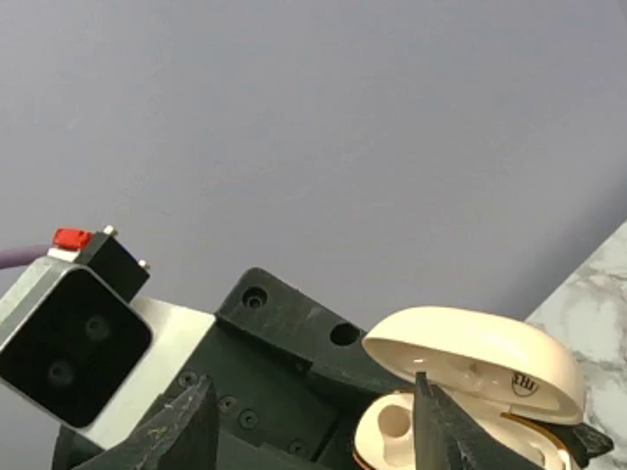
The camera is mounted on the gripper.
| the spot at pixel (481, 70) camera range | 783 mm |
| the spot at pixel (538, 109) distance from the spot at pixel (89, 189) | 517 mm |
| the spot at pixel (89, 262) camera depth | 228 mm |
| the spot at pixel (538, 109) depth value | 825 mm |
